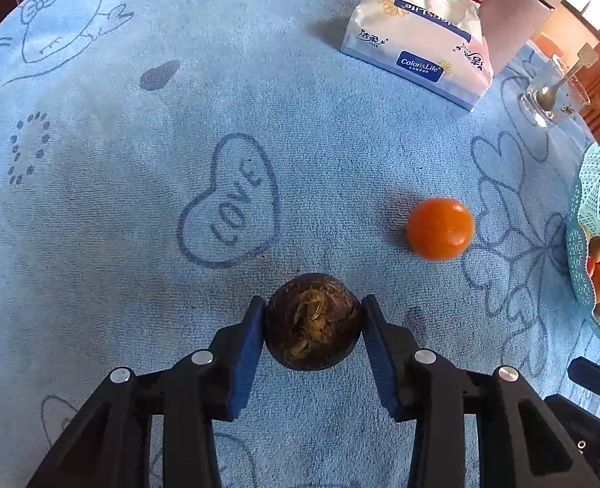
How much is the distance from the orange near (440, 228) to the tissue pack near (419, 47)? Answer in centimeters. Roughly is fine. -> 14 cm.
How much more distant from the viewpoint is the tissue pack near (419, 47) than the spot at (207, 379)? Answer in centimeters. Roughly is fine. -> 9 cm.
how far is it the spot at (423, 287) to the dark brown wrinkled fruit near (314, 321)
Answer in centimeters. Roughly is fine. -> 9 cm.
